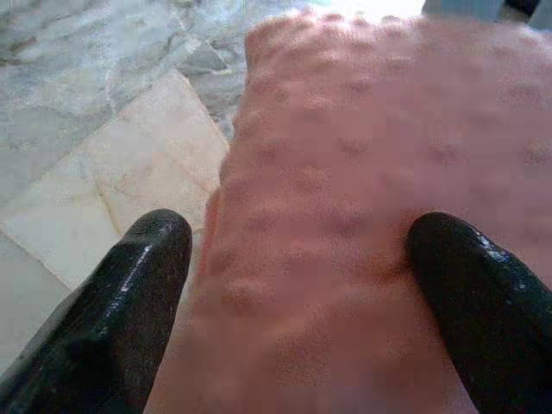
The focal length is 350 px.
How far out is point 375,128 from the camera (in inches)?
4.41

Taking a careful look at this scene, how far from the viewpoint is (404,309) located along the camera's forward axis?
8.9cm

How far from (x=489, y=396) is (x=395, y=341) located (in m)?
0.021

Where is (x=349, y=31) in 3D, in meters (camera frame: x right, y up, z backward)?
(0.030, 0.076, -0.148)

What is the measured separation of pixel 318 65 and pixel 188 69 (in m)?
0.583

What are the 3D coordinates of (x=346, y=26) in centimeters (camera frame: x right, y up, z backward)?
(2.9, 8.0, -15.2)

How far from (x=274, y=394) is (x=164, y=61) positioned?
2.242 feet

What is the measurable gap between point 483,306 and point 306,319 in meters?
0.038

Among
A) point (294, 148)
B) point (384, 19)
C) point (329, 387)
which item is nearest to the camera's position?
point (329, 387)

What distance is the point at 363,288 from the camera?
9.2 cm

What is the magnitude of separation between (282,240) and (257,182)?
0.071 feet

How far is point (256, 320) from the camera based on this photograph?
0.289 ft

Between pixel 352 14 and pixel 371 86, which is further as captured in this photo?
pixel 352 14

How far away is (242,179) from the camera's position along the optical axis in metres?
0.110

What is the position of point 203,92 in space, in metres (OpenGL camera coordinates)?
(-0.134, 0.206, -0.620)

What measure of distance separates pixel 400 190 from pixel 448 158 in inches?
0.84

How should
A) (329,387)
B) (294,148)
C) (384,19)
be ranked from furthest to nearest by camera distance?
(384,19)
(294,148)
(329,387)

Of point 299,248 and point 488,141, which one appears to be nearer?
point 299,248

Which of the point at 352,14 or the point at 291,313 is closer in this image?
the point at 291,313

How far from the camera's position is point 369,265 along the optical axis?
0.312 ft

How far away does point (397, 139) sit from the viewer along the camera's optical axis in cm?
11.4

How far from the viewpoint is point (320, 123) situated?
0.112m

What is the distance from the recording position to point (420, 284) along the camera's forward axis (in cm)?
9.2
